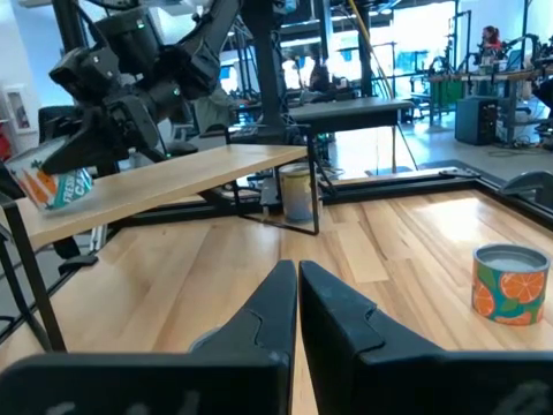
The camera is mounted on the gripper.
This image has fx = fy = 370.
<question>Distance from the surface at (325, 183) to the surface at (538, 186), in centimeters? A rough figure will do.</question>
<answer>38cm</answer>
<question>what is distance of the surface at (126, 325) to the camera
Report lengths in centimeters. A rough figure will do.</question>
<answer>42cm</answer>
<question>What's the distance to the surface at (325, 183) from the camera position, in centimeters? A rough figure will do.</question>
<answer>80cm</answer>
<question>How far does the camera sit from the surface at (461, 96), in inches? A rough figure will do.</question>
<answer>194in</answer>
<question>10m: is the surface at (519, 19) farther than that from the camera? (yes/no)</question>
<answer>no</answer>
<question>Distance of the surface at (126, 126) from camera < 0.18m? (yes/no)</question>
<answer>no</answer>
